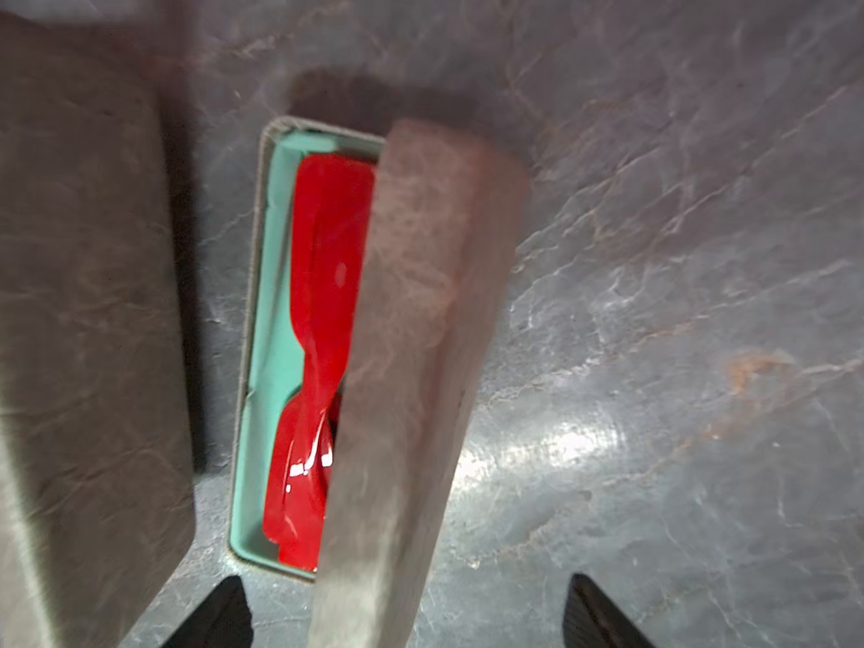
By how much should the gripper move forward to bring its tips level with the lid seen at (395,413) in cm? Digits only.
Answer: 0.7
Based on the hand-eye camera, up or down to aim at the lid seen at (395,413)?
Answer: up
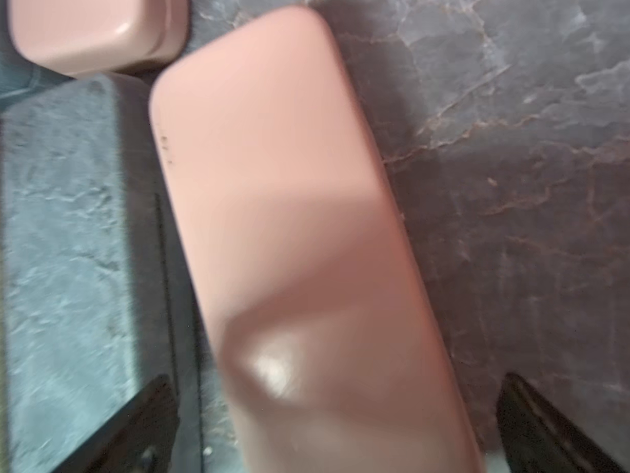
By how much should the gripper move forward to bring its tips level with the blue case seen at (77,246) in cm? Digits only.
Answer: 4.1
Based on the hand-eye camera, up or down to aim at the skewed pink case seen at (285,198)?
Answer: up
